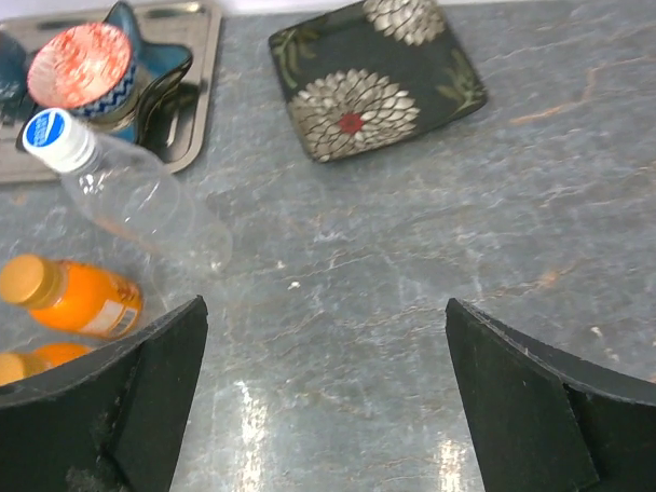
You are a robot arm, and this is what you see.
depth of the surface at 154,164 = 30.3 cm
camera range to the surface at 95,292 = 35.5 cm
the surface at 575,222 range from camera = 38.7 cm
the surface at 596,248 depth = 37.7 cm
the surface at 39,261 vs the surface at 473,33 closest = the surface at 39,261
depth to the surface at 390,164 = 43.6 cm
